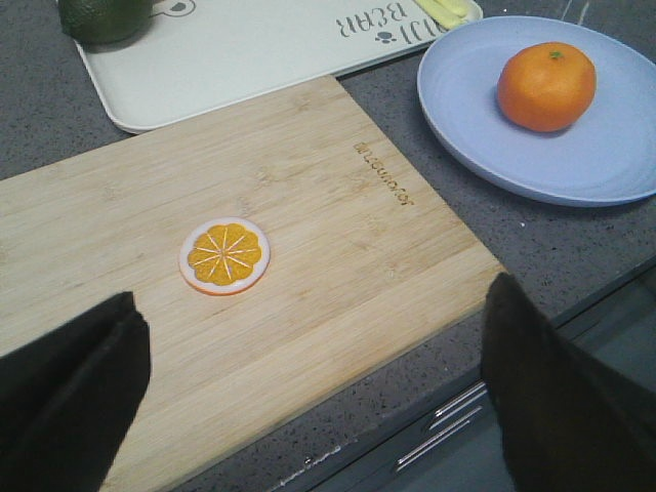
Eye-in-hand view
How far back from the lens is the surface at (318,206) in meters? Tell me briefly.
The surface at (318,206) is at a depth of 0.355 m.
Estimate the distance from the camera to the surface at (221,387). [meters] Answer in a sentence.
In camera coordinates, the surface at (221,387) has a depth of 0.278 m.
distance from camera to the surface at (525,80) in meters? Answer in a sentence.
From the viewpoint of this photo, the surface at (525,80) is 0.392 m away.
